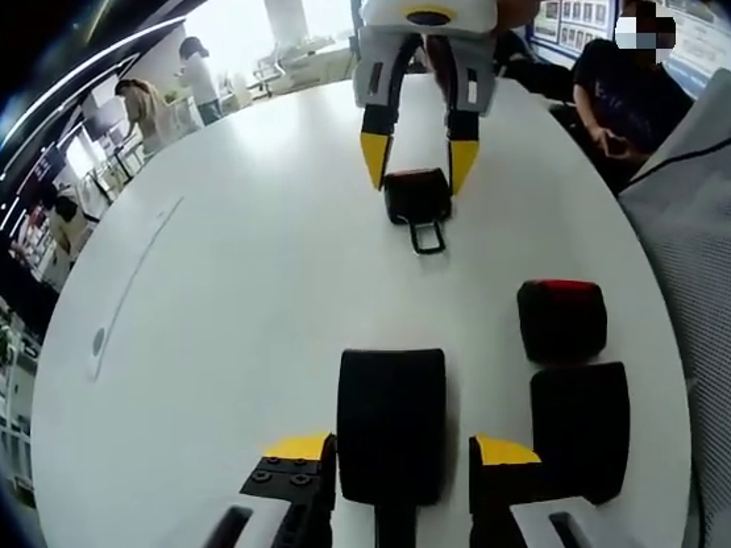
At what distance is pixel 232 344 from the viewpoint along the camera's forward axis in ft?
0.564

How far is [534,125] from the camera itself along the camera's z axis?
11.95 inches

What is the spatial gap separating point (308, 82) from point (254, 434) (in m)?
3.577

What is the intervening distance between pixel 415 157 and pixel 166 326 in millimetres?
288

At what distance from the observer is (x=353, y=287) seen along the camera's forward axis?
181 mm

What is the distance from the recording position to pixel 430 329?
0.154m

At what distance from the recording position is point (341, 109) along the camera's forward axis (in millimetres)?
425

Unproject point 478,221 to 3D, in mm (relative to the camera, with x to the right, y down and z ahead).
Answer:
(85, -41, 199)

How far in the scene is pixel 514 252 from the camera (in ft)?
0.581

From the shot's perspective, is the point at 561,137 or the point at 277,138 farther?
the point at 277,138

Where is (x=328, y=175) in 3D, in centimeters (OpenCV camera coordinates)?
(-3.9, -10.0, 27.1)

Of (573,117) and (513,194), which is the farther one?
(573,117)

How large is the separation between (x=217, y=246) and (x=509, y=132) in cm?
35.8

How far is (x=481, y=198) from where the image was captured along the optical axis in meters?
0.215

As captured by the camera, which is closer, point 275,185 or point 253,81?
point 275,185

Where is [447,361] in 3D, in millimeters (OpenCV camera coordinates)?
(44, 47, 141)

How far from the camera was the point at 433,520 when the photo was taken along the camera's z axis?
0.301 feet

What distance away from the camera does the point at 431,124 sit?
1.079 feet

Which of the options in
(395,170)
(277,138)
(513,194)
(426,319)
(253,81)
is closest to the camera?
(426,319)

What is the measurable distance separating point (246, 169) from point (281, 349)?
0.897 ft

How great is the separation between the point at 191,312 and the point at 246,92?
3996 millimetres

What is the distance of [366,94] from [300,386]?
19.9cm

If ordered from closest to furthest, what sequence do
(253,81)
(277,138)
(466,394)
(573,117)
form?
(466,394) < (277,138) < (573,117) < (253,81)
